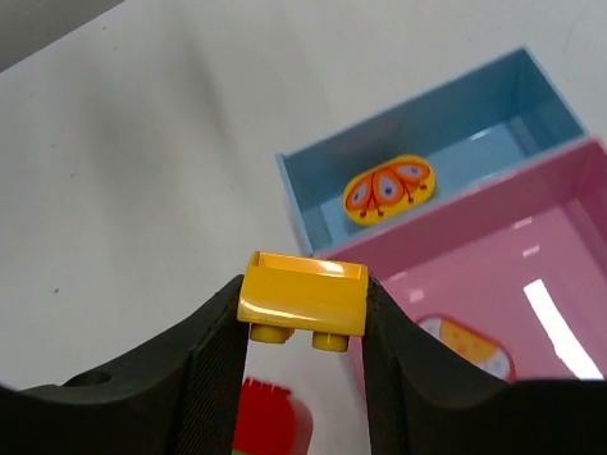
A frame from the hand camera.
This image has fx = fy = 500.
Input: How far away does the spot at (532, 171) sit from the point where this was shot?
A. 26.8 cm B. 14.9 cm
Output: A.
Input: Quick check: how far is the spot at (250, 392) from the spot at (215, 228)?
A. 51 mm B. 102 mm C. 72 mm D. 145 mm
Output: D.
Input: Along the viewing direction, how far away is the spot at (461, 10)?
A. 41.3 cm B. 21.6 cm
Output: A.
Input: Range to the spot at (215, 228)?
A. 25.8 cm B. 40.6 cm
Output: B.
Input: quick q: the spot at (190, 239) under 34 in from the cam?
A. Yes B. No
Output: A.
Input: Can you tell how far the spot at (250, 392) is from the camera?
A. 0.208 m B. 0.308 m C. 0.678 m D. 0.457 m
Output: B.
